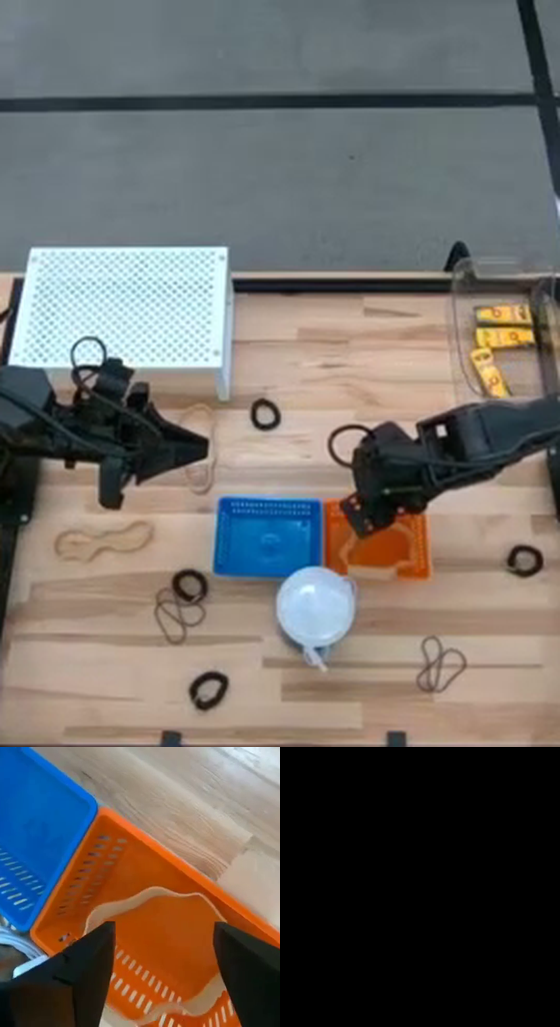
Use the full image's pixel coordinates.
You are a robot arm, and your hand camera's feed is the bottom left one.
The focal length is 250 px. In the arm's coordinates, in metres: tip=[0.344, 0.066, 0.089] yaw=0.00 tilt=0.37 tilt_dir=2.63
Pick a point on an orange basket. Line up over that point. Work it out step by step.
Orange basket: pixel (148, 942)
Spot straight below the gripper: (194, 891)
Gap right in the picture ≈ -0.038 m
Gap up in the picture ≈ -0.048 m
Picture right, in the arm's axes = (cos(yaw), sin(yaw)) = (cos(0.00), sin(0.00)) = (1.000, 0.000)
Picture up, in the arm's axes = (-sin(yaw), cos(yaw)) = (0.000, 1.000)
Move = gap right × picture right + gap up × picture up = -0.038 × (1.000, 0.000) + (-0.048) × (0.000, 1.000) = (-0.038, -0.048) m
New position = tip + move = (0.344, 0.066) + (-0.038, -0.048) = (0.306, 0.018) m
Length of the move = √((-0.038)² + (-0.048)²) = 0.061 m
Lined up to begin with (within 0.02 m)? 0.061 ≥ 0.02, so no
